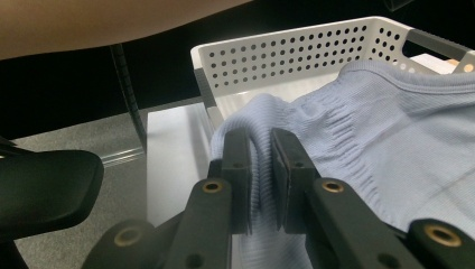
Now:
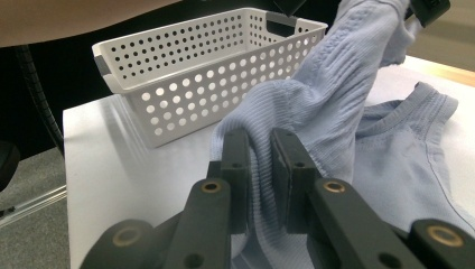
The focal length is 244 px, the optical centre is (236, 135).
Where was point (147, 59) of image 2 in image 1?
[244, 69]
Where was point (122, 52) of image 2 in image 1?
[220, 58]
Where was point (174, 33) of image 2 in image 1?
[282, 41]
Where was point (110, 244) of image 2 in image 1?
on the gripper
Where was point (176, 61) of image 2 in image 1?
[276, 73]
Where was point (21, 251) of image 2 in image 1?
hidden
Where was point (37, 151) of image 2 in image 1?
[112, 113]
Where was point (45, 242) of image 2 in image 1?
[107, 199]
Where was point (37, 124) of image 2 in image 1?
[115, 89]
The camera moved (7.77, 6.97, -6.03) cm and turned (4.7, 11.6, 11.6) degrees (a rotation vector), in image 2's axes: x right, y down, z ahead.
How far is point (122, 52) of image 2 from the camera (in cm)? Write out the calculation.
Match in image 1: (220, 58)
Lens distortion: small
Corrected for the turn = (220, 58) rotated by (-4.7, -11.6, -11.6) degrees = (157, 87)
Disparity in x = 157 - 122 = 35 px
Pixels from centre = 157 - 236 = -79 px
Depth = (focal length * move right - pixels from centre * move ahead) / disparity = (244 * 7.77 - (-79) * (-6.03)) / 35 = (1895.88 - 476.37) / 35 = 1419.51 / 35 = 40.6 cm
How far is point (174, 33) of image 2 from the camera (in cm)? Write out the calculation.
Match in image 1: (282, 41)
Lens distortion: small
Corrected for the turn = (282, 41) rotated by (-4.7, -11.6, -11.6) degrees = (215, 62)
Disparity in x = 215 - 174 = 41 px
Pixels from centre = 215 - 236 = -21 px
Depth = (focal length * move right - pixels from centre * move ahead) / disparity = (244 * 7.77 - (-21) * (-6.03)) / 41 = (1895.88 - 126.63) / 41 = 1769.25 / 41 = 43.2 cm
